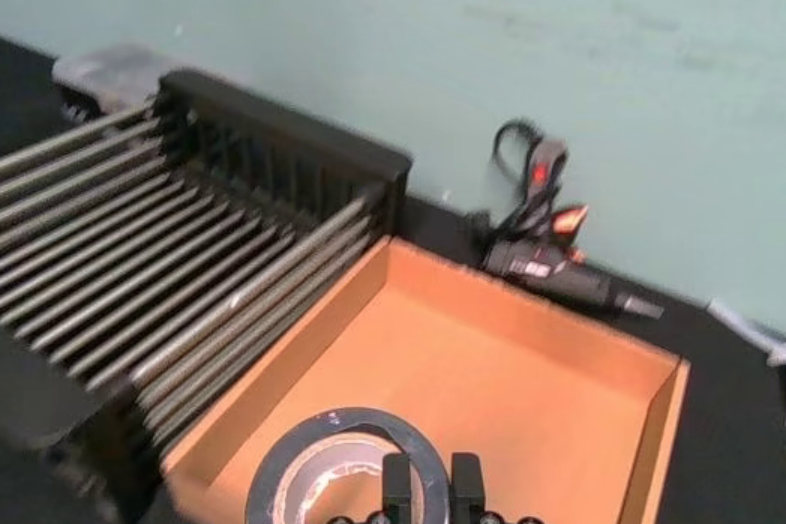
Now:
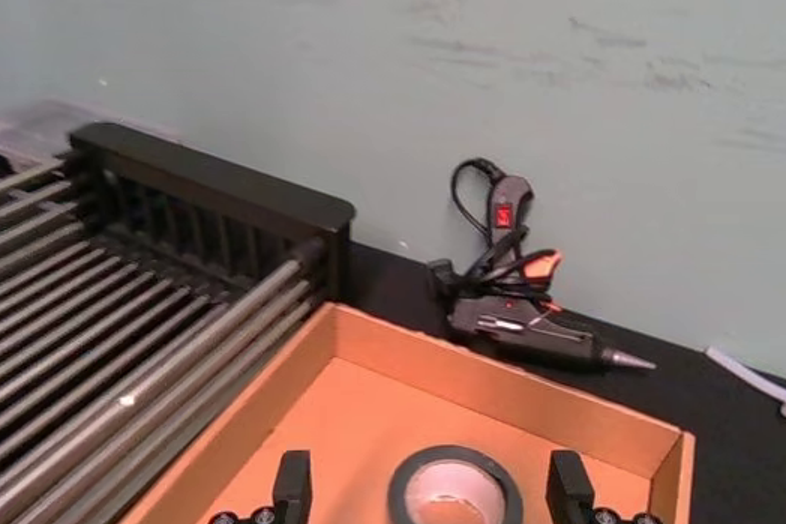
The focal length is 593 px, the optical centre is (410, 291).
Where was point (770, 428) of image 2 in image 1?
[756, 373]
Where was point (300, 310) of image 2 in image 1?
[362, 241]
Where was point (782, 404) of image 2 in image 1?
[768, 355]
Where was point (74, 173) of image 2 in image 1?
[161, 114]
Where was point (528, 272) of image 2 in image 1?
[557, 225]
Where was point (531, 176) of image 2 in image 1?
[566, 138]
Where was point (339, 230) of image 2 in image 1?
[399, 176]
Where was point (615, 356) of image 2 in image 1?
[628, 301]
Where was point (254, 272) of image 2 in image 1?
[318, 209]
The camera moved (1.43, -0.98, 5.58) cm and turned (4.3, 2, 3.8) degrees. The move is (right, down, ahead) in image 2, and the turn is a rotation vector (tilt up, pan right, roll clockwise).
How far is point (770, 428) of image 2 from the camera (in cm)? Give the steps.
Same point in image 1: (756, 373)
Lens distortion: small
Without the rotation = (756, 373) rotated by (-4.3, -2, -3.8) degrees = (739, 394)
Disparity in y = 394 - 428 = -34 px
Pixels from centre = 394 - 291 = 103 px
Depth = (focal length * move down - pixels from centre * move ahead) / disparity = (593 * (-0.98) - 103 * 5.58) / (-34) = (-581.14 - 574.74) / (-34) = -1155.88 / (-34) = 34.0 cm
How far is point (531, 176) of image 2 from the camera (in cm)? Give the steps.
Same point in image 1: (566, 138)
Lens distortion: small
Without the rotation = (566, 138) rotated by (-4.3, -2, -3.8) degrees = (533, 177)
Disparity in x = 533 - 531 = 2 px, too small to triangulate
Estimated depth ≈ 36.3 cm
